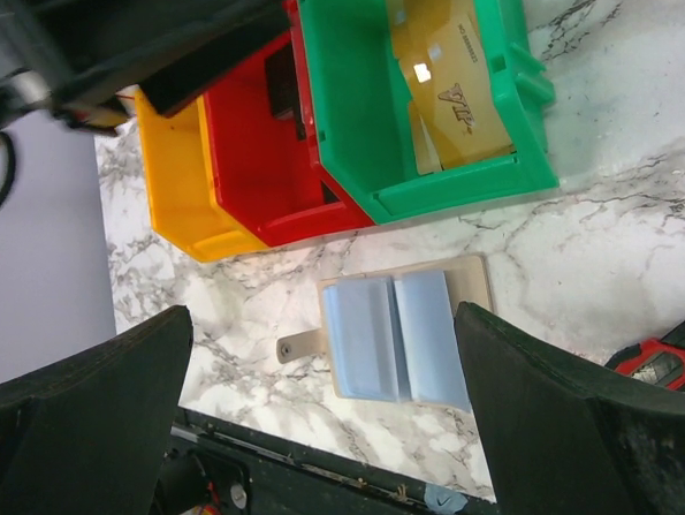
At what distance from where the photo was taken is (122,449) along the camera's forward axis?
0.100 meters

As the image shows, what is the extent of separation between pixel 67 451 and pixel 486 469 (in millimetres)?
298

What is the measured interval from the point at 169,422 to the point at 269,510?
16.82 inches

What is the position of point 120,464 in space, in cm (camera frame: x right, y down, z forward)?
(-4.9, 4.6, 9.9)

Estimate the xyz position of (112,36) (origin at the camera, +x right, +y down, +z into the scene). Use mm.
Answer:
(-74, -71, 143)

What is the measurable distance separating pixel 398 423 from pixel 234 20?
1.016 feet

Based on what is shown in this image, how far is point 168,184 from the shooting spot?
45.2 centimetres

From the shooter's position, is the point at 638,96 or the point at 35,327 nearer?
the point at 638,96

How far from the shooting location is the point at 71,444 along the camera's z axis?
8.1 cm

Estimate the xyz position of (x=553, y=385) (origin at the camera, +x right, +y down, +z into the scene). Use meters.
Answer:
(0.038, 0.023, 0.081)

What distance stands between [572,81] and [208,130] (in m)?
0.262

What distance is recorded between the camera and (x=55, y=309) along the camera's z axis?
28.15 inches

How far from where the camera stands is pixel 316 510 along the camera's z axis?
439mm

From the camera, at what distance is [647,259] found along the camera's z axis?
0.784 ft

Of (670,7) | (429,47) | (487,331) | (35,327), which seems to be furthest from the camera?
(35,327)

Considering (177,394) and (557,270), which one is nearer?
(177,394)

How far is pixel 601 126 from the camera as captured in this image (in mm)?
248

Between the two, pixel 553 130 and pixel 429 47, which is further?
pixel 429 47

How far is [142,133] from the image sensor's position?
1.445 ft

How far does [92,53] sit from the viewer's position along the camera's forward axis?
0.143 m

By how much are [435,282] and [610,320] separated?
10.5cm

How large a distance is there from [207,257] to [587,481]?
433mm

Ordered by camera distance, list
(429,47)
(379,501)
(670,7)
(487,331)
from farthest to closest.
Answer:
1. (379,501)
2. (429,47)
3. (670,7)
4. (487,331)
